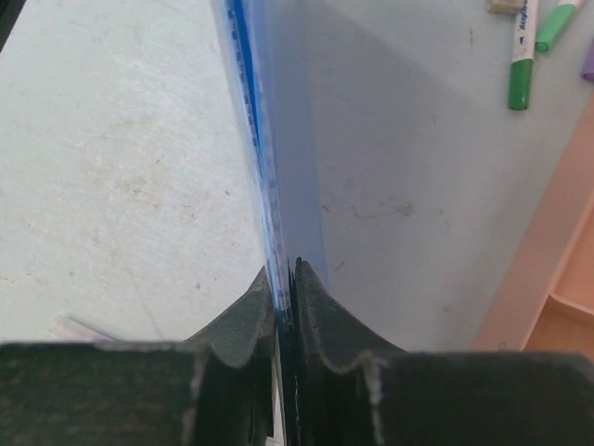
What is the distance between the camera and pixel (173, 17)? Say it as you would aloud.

Ten inches

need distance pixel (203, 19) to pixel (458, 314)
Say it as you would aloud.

Ten inches

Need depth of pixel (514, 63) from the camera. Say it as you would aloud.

Ten inches

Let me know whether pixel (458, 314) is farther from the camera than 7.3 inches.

Yes

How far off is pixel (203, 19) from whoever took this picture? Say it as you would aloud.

Ten inches

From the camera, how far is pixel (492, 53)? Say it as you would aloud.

Ten inches

